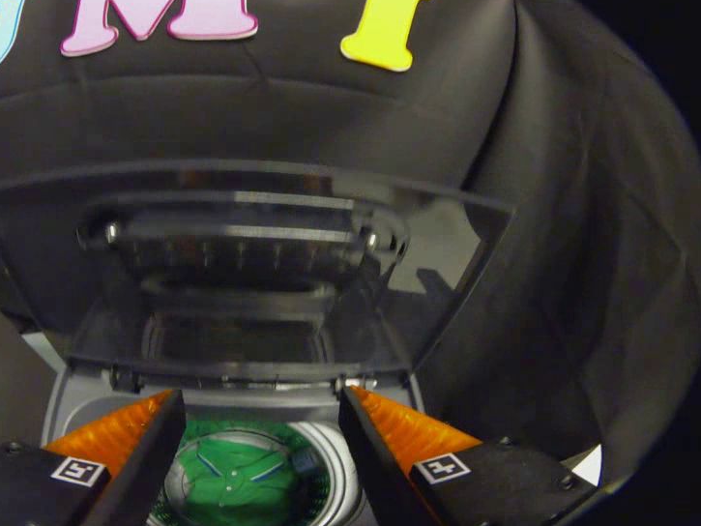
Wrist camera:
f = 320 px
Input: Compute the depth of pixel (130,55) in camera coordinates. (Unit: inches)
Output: approximately 13.1 inches
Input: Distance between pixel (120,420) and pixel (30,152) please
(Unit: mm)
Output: approximately 691 millimeters
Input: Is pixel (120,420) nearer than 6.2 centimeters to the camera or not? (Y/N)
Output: N
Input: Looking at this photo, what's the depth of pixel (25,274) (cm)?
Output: approximately 15.3 centimeters
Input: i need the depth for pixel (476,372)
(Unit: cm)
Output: approximately 78.7 centimeters
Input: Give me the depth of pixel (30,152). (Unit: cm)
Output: approximately 35.1 centimeters
